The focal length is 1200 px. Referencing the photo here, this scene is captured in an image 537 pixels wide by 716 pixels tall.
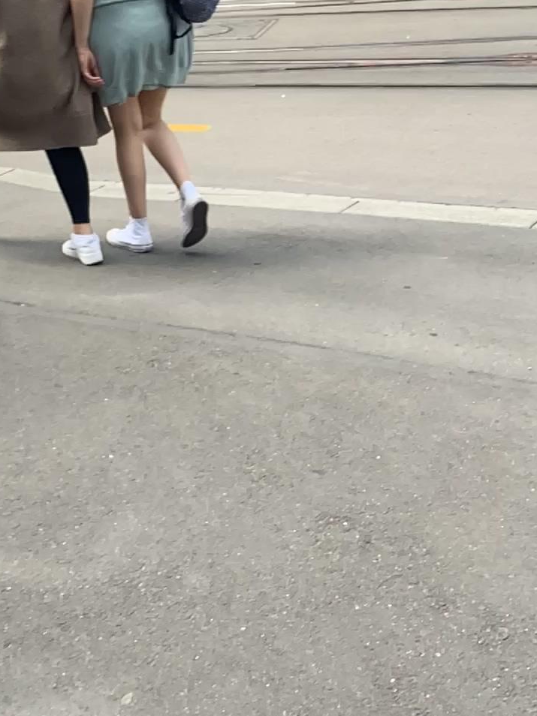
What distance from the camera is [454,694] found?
7.17ft

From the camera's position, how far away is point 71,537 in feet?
8.74

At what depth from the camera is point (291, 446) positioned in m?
3.04

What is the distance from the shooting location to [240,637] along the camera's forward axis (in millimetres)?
2339

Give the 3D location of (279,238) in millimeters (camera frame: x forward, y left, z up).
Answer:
(4689, -45, 469)

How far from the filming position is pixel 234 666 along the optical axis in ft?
7.42

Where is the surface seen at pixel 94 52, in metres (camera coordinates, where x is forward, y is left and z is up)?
(4.21, 0.62, 1.09)

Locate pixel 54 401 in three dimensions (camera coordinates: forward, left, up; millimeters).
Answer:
(3293, 588, -120)

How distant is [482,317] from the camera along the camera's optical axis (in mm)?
3834

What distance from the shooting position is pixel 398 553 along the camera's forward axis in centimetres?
260

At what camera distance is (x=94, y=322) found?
12.6 feet

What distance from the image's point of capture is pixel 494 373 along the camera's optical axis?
3432 mm
